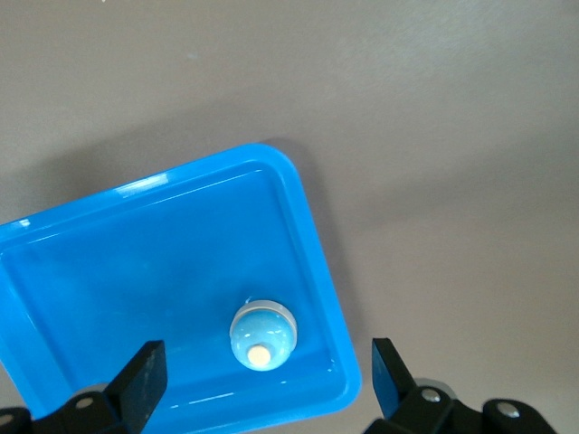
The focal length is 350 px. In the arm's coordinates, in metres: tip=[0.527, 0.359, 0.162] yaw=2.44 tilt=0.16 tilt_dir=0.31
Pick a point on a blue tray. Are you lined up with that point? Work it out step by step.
Blue tray: at (157, 257)
Spot straight below the gripper: (292, 240)
Offset right in the picture: about -0.129 m
Offset up in the picture: about -0.018 m
Picture right, in the arm's axes = (cos(yaw), sin(yaw)) = (cos(2.44), sin(2.44)) = (-0.764, 0.645)
Picture up, in the arm's axes = (-sin(yaw), cos(yaw)) = (-0.645, -0.764)
Move = offset right * picture right + offset up * picture up = -0.129 * (-0.764, 0.645) + (-0.018) * (-0.645, -0.764) = (0.110, -0.069) m
Goal = tip + move = (0.527, 0.359) + (0.110, -0.069) = (0.637, 0.290) m
Distance to move = sqrt(0.110^2 + (-0.069)^2) = 0.130 m
Lined up (within 0.02 m)? 0.130 >= 0.02, so no
